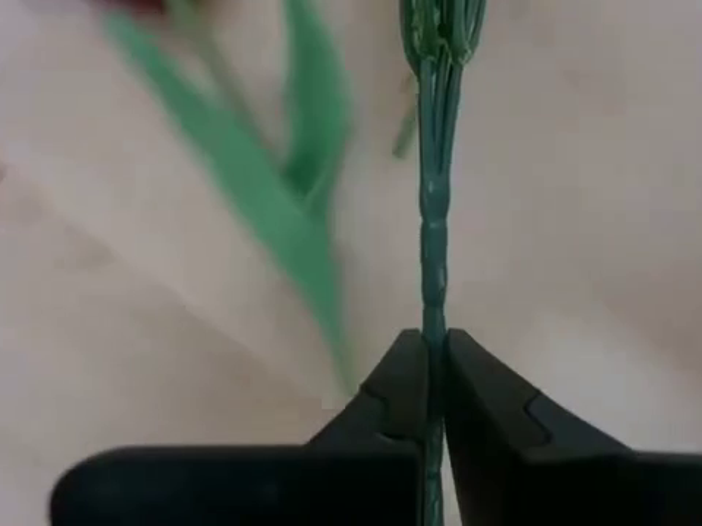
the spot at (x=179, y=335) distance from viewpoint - 15.9cm
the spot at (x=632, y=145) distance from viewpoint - 16.2cm
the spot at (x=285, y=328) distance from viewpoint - 16.0cm
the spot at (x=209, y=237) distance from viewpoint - 15.9cm
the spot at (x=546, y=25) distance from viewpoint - 16.0cm
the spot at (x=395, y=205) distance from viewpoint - 16.0cm
